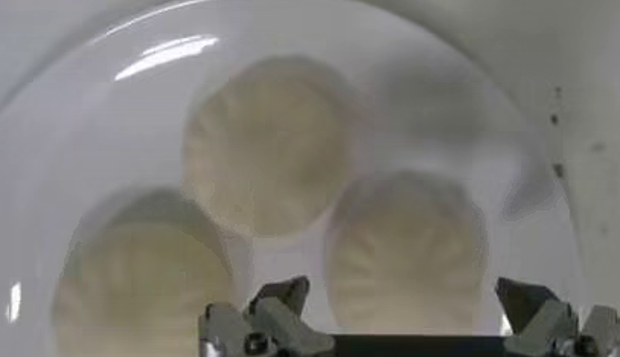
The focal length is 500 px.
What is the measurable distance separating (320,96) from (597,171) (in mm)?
161

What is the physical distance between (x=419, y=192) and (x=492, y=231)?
1.68 inches

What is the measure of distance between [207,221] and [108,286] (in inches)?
2.10

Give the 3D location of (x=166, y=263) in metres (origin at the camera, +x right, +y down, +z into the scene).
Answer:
(-0.067, 0.040, 0.250)

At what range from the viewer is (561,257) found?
0.24 metres

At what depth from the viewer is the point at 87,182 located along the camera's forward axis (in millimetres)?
252

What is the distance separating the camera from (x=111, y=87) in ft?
0.81

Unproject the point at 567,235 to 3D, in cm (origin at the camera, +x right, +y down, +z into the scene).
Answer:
(13.1, 2.9, 23.9)

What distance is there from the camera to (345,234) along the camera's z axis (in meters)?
0.26

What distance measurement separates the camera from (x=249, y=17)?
0.24 meters

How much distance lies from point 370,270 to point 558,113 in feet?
0.45

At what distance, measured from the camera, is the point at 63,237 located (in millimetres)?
254

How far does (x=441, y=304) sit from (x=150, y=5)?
0.21 metres

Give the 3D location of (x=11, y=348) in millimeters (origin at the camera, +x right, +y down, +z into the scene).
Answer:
(-137, 79, 254)

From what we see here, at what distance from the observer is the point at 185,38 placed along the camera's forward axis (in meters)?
0.24

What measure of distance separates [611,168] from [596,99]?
0.04 m

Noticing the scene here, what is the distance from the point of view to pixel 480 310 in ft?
0.83

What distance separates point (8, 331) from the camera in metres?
0.25
